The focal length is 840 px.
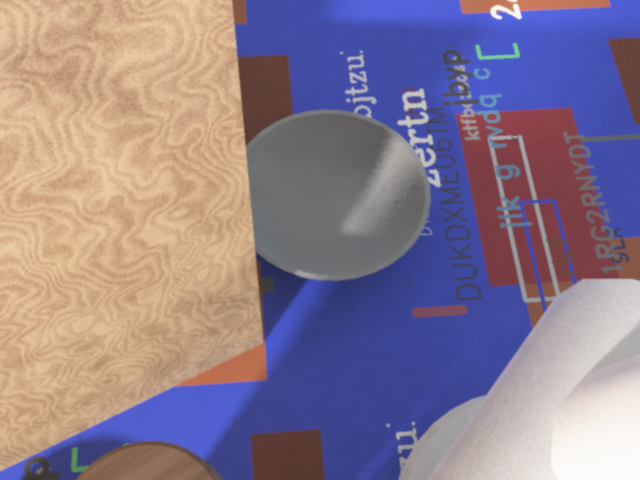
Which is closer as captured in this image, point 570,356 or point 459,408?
point 570,356

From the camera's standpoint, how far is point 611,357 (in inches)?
11.44

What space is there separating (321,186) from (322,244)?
1.60 inches

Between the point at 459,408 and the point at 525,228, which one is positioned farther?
the point at 525,228

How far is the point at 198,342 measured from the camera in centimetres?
42.9

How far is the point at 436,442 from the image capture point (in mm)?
414

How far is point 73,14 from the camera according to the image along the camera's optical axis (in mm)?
218

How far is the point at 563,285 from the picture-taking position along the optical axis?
496 millimetres

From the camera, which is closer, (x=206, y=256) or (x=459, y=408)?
(x=206, y=256)

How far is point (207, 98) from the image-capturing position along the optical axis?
273 mm

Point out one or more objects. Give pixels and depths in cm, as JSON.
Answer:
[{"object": "bowl", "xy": [334, 194], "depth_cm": 51.8}]

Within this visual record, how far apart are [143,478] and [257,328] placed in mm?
172

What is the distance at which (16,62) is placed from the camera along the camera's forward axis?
222mm

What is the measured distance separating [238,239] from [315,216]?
0.501 feet

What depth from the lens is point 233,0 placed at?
59.8cm

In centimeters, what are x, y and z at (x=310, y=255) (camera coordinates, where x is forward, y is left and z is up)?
(49.7, 0.6, -0.9)

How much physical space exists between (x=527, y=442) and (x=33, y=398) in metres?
0.228

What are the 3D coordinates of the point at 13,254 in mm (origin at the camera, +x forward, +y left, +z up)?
(290, 105, -5)
